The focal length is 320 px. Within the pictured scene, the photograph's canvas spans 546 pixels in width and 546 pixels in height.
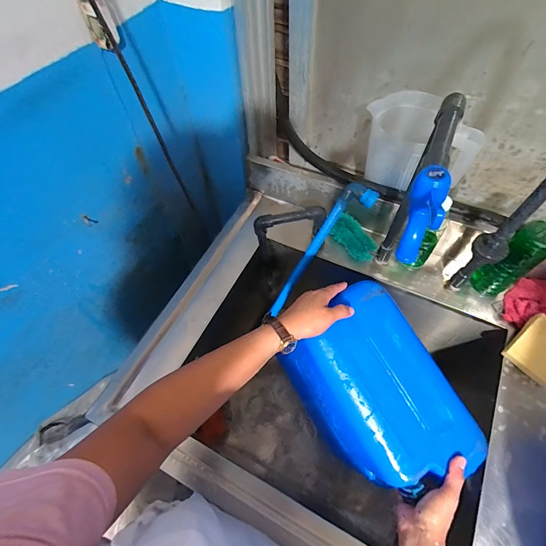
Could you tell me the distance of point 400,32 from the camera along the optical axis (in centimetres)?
54.6

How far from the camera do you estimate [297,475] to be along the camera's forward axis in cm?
80.3

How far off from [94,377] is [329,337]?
0.67m

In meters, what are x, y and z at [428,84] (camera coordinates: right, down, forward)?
(0.283, -0.343, 0.578)

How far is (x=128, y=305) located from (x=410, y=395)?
0.67 m

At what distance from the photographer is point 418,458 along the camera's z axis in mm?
447

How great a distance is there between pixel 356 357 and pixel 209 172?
25.85 inches

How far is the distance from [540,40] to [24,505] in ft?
4.21

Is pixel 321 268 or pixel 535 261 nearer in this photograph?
pixel 535 261

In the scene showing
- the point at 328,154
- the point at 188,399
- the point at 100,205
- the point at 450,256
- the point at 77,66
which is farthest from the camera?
the point at 328,154

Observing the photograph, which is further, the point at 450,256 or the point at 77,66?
the point at 450,256

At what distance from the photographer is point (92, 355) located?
0.79 m

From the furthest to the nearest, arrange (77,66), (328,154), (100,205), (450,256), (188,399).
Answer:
(328,154)
(450,256)
(100,205)
(77,66)
(188,399)

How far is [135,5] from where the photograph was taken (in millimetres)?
539

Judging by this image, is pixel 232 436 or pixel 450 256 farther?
pixel 232 436

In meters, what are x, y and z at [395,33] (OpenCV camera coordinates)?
(0.212, -0.416, 0.551)

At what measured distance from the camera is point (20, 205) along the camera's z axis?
505 mm

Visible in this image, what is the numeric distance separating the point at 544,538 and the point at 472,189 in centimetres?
60.2

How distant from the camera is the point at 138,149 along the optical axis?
65.9cm

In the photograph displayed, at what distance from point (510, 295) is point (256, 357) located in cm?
52.7

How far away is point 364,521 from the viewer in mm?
750

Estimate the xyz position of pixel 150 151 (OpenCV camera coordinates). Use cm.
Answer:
(-26.8, -26.7, 69.7)

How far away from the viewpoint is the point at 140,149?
26.21 inches
